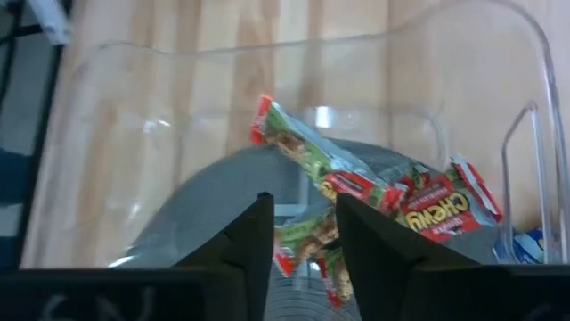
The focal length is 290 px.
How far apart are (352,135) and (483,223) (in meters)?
0.110

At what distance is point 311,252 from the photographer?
20.4 centimetres

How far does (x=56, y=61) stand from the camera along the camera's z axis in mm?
353

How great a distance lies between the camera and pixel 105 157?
30.5 cm

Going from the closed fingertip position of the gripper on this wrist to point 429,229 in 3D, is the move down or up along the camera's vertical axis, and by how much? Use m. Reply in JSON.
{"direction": "down", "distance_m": 0.023}

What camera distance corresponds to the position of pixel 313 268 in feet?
0.685

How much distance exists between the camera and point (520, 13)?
216 millimetres

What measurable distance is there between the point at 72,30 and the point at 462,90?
43.2 centimetres

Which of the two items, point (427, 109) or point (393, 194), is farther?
point (427, 109)

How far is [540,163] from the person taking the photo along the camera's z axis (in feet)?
0.644

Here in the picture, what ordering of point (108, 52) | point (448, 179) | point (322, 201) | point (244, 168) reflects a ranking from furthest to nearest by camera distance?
point (108, 52)
point (244, 168)
point (322, 201)
point (448, 179)

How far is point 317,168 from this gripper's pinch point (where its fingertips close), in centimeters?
9.4

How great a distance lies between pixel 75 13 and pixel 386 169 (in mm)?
412

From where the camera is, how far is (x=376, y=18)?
0.812ft

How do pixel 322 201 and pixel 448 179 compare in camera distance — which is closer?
pixel 448 179

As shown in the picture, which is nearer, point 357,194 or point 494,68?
point 357,194

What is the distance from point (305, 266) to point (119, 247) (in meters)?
0.188

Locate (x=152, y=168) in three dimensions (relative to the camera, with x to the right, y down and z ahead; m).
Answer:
(-0.128, 0.010, 0.285)

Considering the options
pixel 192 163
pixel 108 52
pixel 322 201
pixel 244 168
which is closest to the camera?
pixel 322 201

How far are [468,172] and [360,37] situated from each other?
5.72 inches

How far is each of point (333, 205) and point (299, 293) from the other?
75 millimetres

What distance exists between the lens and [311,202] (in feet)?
0.707

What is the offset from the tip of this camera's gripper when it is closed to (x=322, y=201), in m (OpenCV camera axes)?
(0.018, 0.013, 0.099)

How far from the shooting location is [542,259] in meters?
0.175

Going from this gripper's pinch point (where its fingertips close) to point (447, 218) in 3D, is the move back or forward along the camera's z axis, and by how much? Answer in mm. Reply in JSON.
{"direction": "forward", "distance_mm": 54}

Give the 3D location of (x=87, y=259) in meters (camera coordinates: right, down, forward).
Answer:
(-0.195, 0.102, 0.288)

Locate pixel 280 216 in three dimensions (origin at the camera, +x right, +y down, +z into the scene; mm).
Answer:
(-2, 47, 232)
